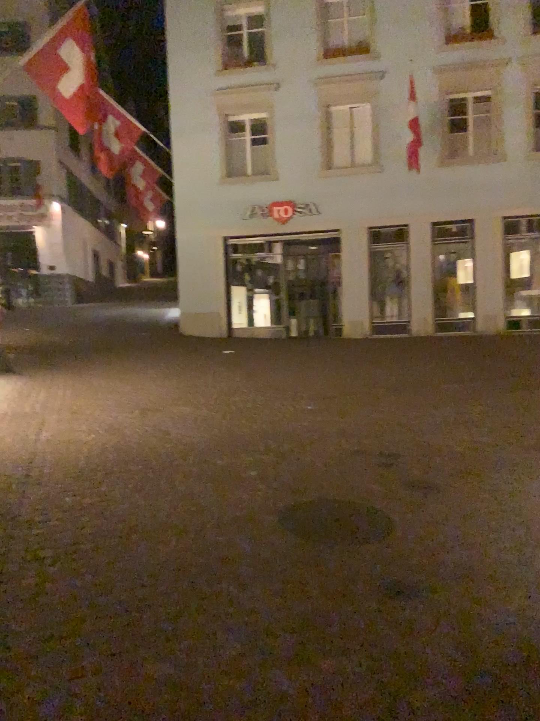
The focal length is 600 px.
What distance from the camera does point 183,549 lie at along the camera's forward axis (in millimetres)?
3336

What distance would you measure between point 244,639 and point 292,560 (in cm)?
75

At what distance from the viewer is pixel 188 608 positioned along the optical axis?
2744 mm

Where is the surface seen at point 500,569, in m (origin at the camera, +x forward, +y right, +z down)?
(3.12, 1.21, 1.13)

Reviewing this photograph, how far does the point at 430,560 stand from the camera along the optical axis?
10.5ft

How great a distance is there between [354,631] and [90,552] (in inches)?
60.6

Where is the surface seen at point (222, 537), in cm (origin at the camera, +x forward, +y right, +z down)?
(348, -27, 108)

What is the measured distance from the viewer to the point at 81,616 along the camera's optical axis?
267 cm

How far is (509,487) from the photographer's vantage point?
13.8 ft

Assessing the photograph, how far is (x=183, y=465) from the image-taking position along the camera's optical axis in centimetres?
480

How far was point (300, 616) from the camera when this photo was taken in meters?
2.67

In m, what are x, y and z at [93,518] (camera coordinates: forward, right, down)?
(3.75, -1.10, 1.03)

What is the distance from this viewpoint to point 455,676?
2.26 m

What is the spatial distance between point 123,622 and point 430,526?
1895 mm

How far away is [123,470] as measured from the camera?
465 centimetres
